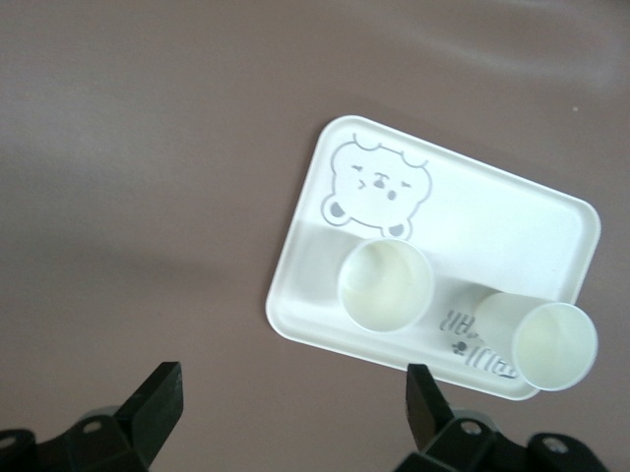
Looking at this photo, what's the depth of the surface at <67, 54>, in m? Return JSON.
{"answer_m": 0.332}

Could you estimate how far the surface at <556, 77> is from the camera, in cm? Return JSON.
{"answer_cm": 38.6}

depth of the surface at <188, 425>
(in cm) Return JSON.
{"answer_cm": 37.3}

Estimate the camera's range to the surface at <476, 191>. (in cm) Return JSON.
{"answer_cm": 38.4}

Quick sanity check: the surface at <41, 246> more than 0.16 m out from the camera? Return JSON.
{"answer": true}

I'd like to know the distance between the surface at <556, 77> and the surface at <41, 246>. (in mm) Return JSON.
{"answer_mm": 525}

